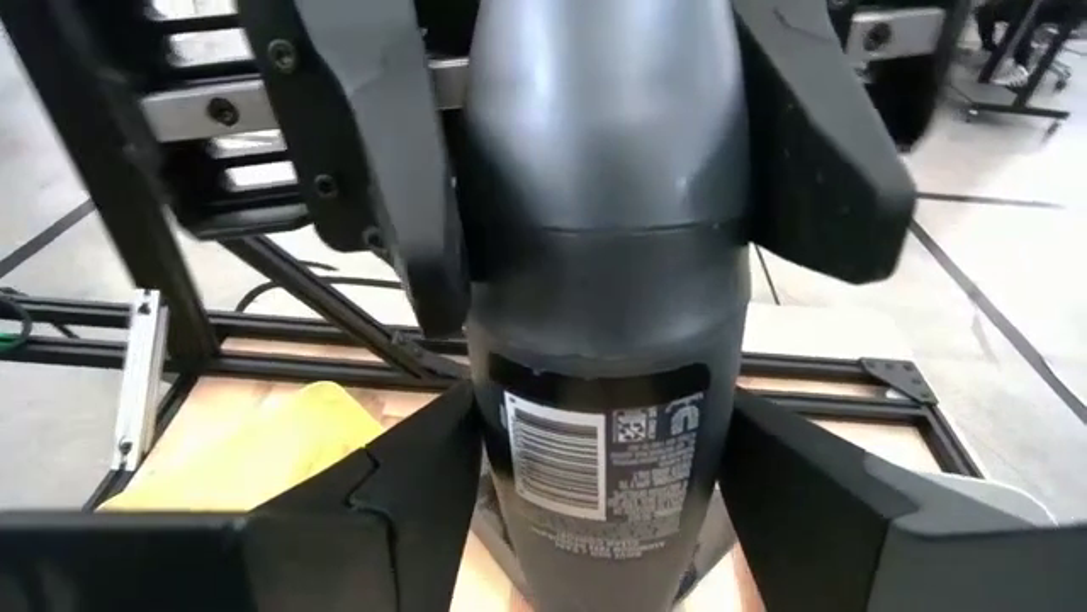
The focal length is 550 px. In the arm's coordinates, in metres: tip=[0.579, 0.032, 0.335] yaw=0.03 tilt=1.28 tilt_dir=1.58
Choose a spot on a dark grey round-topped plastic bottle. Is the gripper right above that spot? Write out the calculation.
Dark grey round-topped plastic bottle: at (603, 340)
Spot straight below the gripper: (597, 403)
Offset right in the picture ~ -0.005 m
Offset up in the picture ~ -0.021 m (measured in the arm's xy plane; from this camera angle, the point appears above the landing spot)
Picture right, in the arm's axes = (cos(yaw), sin(yaw)) = (cos(0.03), sin(0.03)) = (1.000, 0.030)
Picture up, in the arm's axes = (-sin(yaw), cos(yaw)) = (-0.030, 1.000)
Move = offset right * picture right + offset up * picture up = -0.005 * (1.000, 0.030) + (-0.021) * (-0.030, 1.000) = (-0.004, -0.021) m
New position = tip + move = (0.579, 0.032) + (-0.004, -0.021) = (0.575, 0.011) m
Distance to move = sqrt((-0.004)**2 + (-0.021)**2) = 0.021 m
Lined up (within 0.02 m)? 0.021 >= 0.02, so no
